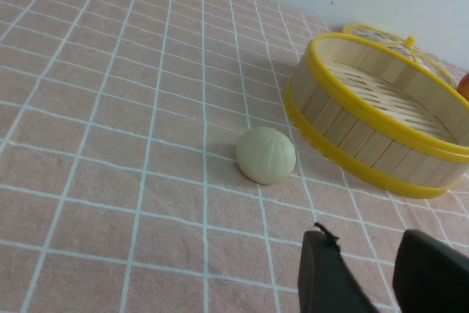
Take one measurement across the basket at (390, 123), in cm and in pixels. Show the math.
True span ≈ 19.5 cm
Opposite edges: (297, 67), (468, 168)
Apparent span = √((468 − 297)² + (168 − 67)²) = 199 px
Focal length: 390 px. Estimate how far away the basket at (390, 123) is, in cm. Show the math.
Depth = focal length × true span / apparent span = 390 × 19.5 / 199 = 38.2 cm
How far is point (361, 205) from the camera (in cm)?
35.9
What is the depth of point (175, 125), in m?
0.35
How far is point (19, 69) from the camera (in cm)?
33.1
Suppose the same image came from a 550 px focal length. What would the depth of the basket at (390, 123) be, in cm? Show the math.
Depth = focal length × true span / apparent span = 550 × 19.5 / 199 = 53.9 cm
